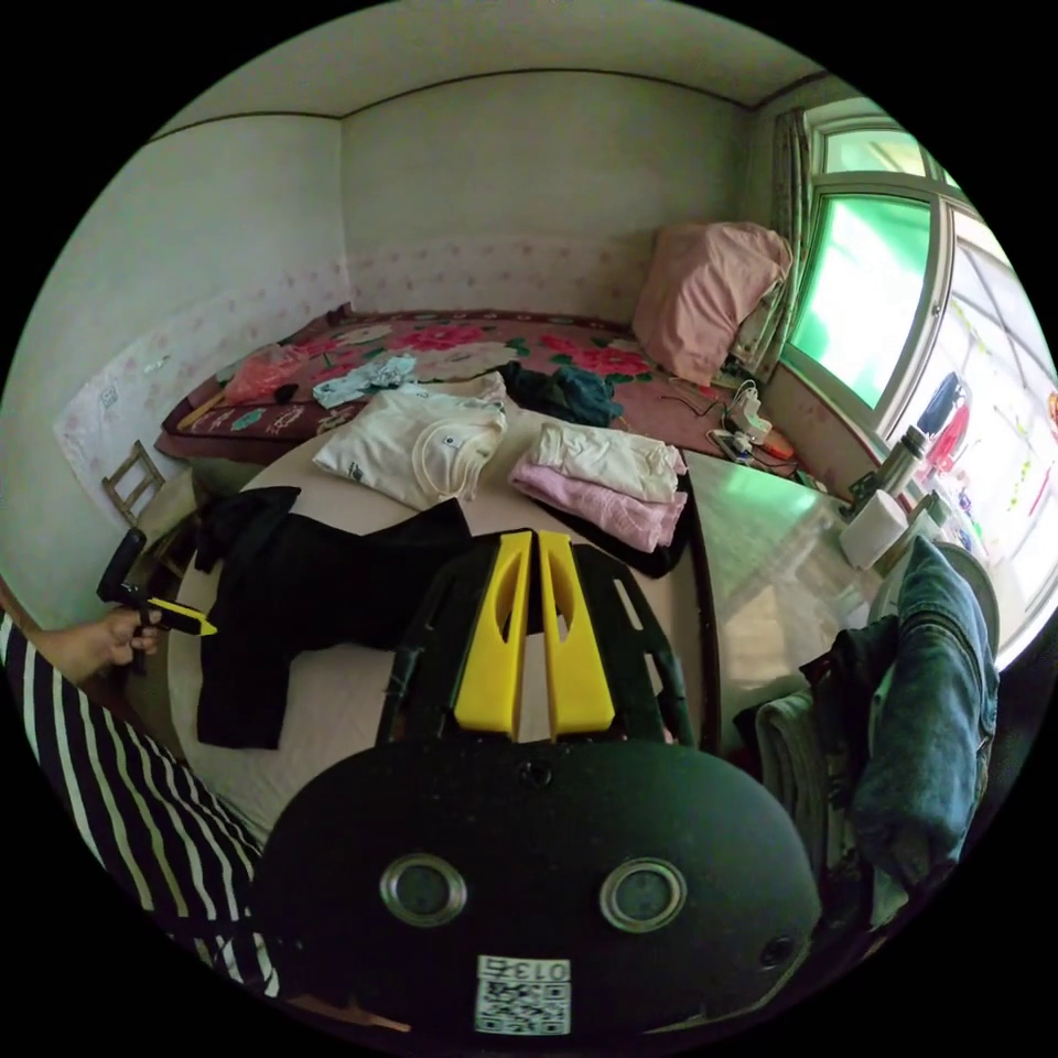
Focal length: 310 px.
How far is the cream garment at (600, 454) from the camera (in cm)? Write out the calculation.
True span ≈ 31.9 cm
Edges: (538, 435), (677, 479)
Span in pixels = √((677 - 538)² + (479 - 435)²) = 146 px
Depth = focal length × true span / span in pixels = 310 × 31.9 / 146 = 67.7 cm
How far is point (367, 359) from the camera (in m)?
1.444
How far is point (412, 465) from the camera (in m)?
0.638
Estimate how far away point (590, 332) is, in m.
1.890
